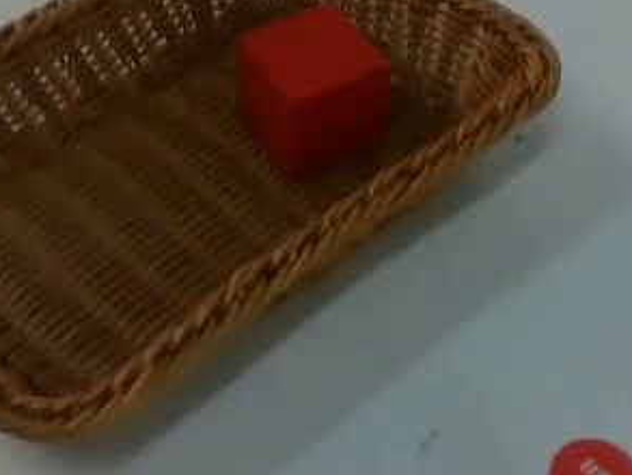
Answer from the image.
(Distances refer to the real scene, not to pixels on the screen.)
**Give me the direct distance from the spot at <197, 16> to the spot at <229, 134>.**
about 2.7 inches

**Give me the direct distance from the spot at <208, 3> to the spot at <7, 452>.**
about 9.9 inches

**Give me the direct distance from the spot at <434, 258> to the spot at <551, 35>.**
about 6.5 inches

